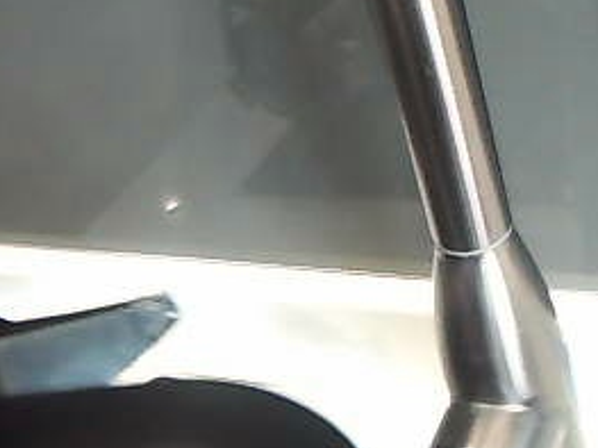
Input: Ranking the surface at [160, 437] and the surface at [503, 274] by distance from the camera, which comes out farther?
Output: surface at [503, 274]
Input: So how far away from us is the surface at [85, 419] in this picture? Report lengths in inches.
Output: 3
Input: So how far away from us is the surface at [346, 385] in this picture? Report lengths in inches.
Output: 17
